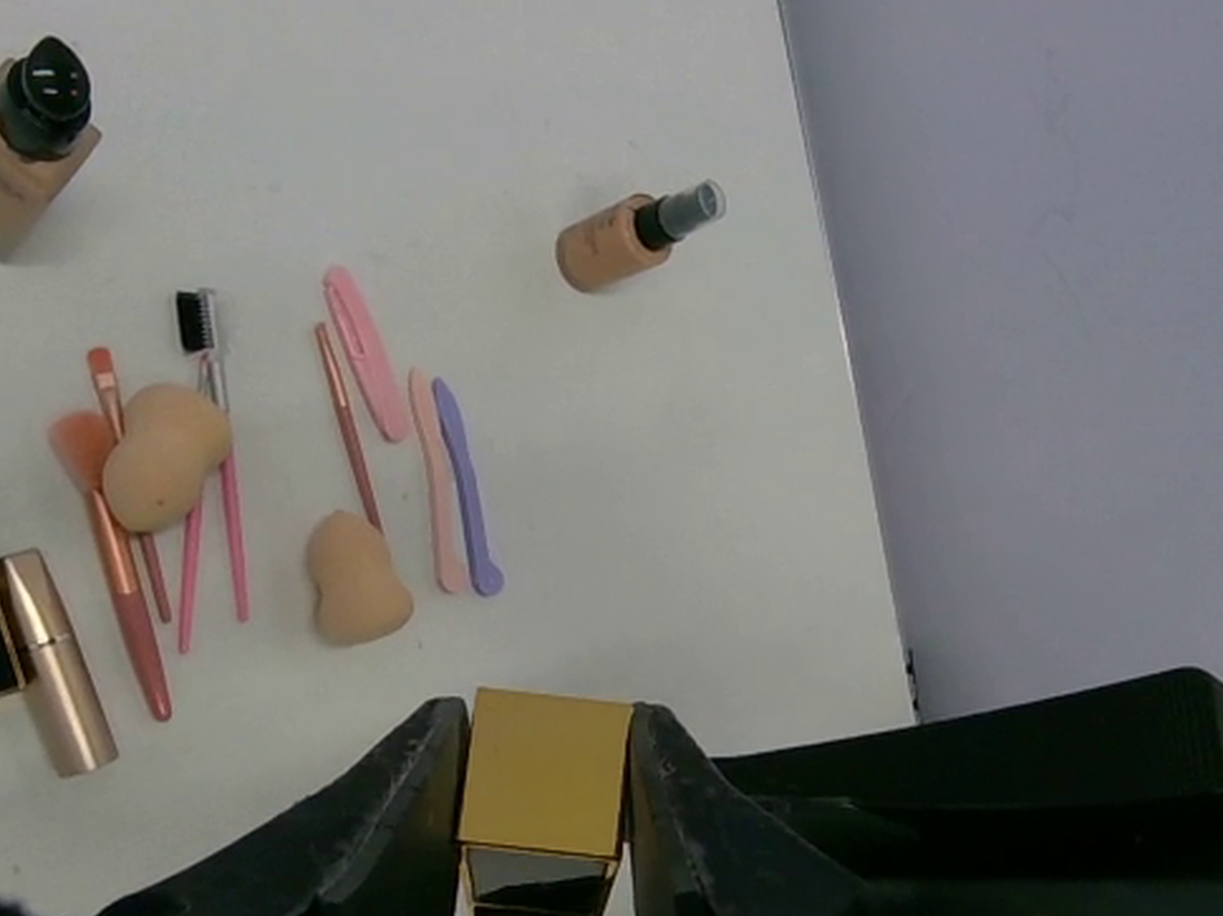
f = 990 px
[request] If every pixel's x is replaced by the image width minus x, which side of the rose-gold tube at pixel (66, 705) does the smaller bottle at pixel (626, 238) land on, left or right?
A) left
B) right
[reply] A)
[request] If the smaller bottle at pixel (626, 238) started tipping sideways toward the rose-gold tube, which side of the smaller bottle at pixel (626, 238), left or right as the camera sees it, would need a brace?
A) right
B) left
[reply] B)
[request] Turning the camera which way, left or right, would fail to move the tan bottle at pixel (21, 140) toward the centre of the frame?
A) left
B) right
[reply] B)
